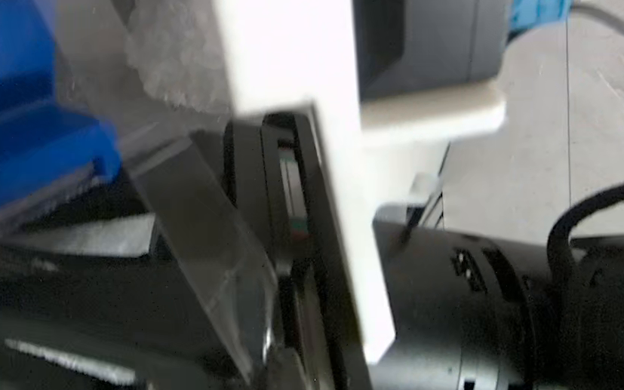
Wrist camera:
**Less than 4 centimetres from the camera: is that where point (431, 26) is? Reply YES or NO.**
NO

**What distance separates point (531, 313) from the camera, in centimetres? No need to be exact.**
14 centimetres

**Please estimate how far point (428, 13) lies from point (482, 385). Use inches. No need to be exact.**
4 inches

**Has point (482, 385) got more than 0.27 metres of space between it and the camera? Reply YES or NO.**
NO

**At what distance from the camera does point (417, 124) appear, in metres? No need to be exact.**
0.08 metres

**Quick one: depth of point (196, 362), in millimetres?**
101 millimetres

